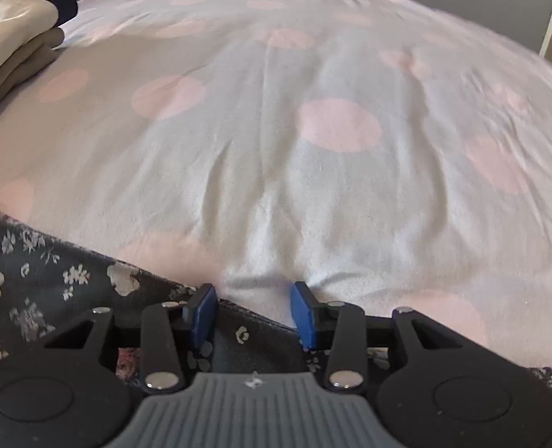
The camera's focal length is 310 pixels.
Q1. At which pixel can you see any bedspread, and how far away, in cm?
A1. (303, 122), 23cm

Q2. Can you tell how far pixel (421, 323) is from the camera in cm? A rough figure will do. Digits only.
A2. 8

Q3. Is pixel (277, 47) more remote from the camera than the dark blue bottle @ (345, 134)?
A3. Dark blue bottle not visible

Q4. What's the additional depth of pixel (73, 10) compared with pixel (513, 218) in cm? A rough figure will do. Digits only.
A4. 14

